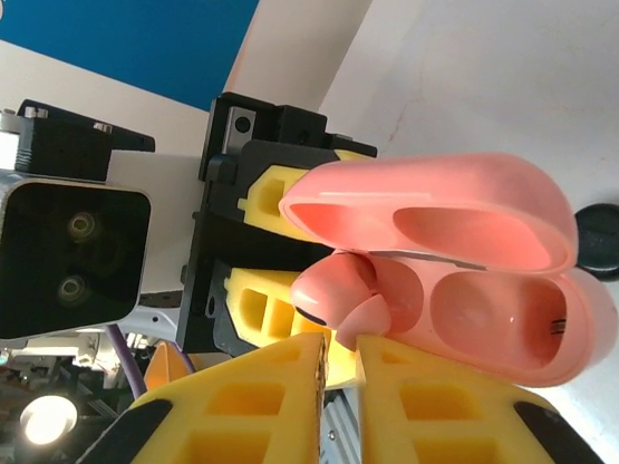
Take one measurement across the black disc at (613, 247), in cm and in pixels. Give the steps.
Actual size: about 4.6 cm
Endpoints: (612, 204), (614, 280)
Size in pixels = sqrt((614 - 612)^2 + (280 - 204)^2) = 76 px
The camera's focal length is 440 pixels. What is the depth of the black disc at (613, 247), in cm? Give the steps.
Depth = focal length * actual size / size in pixels = 440 * 4.6 / 76 = 26.6 cm
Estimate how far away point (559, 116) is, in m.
0.330
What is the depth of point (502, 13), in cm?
40.3
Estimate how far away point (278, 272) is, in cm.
13.7
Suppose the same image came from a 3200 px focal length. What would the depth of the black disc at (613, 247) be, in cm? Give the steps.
Depth = focal length * actual size / size in pixels = 3200 * 4.6 / 76 = 193.7 cm
